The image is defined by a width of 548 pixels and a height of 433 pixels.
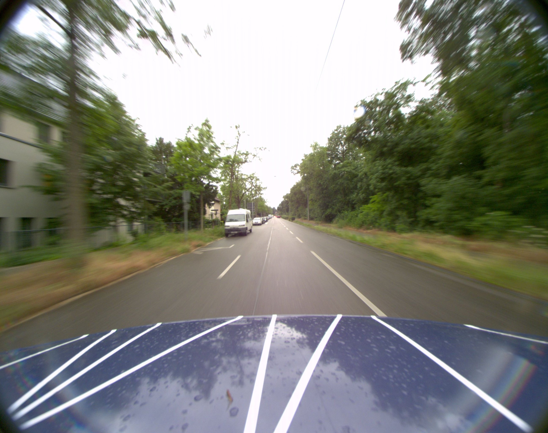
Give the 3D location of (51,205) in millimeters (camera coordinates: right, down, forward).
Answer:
(-13297, -767, 11436)

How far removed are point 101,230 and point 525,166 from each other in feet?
72.7

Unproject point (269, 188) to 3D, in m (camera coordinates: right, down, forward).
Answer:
(-1.78, -9.26, 58.72)

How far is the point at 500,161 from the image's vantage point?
1106 cm

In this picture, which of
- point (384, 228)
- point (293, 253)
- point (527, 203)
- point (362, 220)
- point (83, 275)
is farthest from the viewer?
point (362, 220)

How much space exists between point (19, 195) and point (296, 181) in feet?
241

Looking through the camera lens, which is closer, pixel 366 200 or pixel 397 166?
pixel 397 166

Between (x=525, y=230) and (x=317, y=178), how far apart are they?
3148 centimetres

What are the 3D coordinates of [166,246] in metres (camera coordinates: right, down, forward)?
(-5.02, 1.31, 8.92)

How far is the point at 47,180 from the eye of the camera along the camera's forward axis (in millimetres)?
10171

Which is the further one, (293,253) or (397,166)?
(397,166)

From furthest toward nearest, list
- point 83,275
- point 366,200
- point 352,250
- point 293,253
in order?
point 366,200, point 352,250, point 293,253, point 83,275

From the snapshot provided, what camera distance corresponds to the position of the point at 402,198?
59.1ft

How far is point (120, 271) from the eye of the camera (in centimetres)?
598

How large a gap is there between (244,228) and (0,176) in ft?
46.5

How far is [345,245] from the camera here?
11.0m

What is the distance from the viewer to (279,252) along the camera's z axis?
9.07 meters

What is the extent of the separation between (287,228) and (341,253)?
16618mm

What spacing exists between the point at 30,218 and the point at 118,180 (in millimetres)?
4483

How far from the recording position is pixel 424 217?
51.2 ft

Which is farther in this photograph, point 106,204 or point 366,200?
point 366,200

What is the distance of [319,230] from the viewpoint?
21.8 m

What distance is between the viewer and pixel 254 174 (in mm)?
30107
